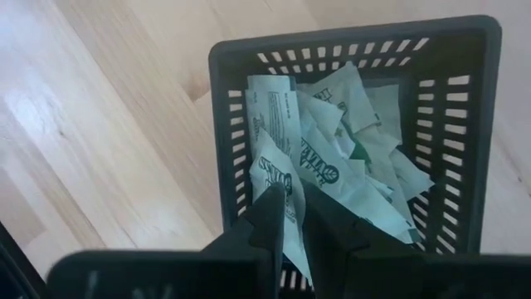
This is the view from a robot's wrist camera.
Getting the TCP in line with the bin @ [348, 46] takes 1.0 inches right and 2.2 inches up.
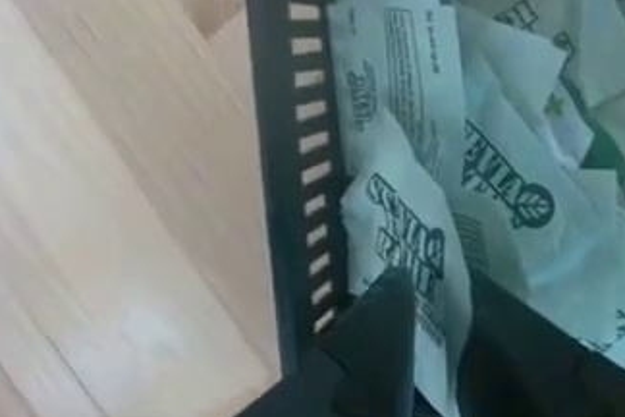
Getting the TCP in line with the bin @ [286, 132] takes 1.1 inches left and 0.8 inches up.
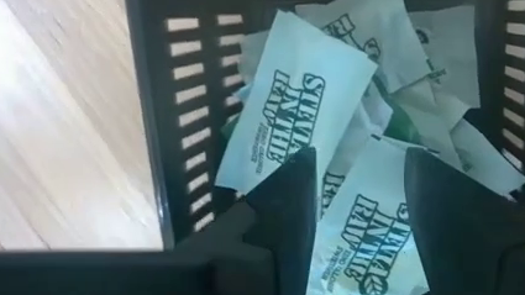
Getting the TCP in line with the sachet @ [365, 235] takes 0.1 inches right and 0.9 inches down.
